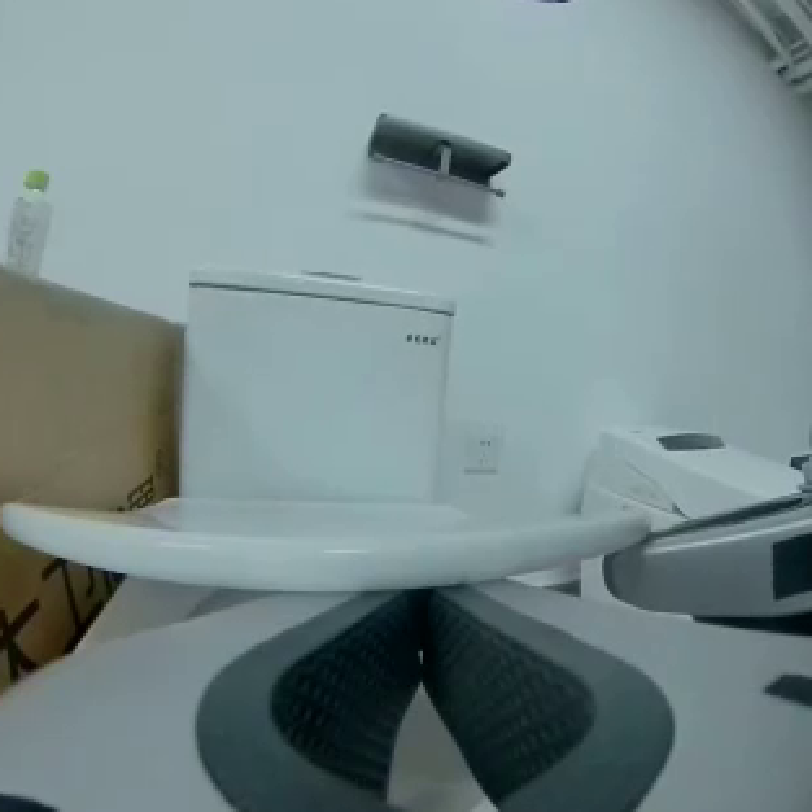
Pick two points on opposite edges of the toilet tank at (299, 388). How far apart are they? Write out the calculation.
True size ≈ 33.9 cm
Edges: (184, 382), (446, 396)
Size in the image = sqrt((446 - 184)^2 + (396 - 382)^2) = 262 px
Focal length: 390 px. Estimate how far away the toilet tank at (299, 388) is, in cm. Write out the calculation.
Depth = focal length * true size / size in the image = 390 * 33.9 / 262 = 50.5 cm
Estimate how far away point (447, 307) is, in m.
0.54
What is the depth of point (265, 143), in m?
0.68
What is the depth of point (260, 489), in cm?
46.6
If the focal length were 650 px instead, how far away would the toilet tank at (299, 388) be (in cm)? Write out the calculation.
Depth = focal length * true size / size in the image = 650 * 33.9 / 262 = 84.1 cm
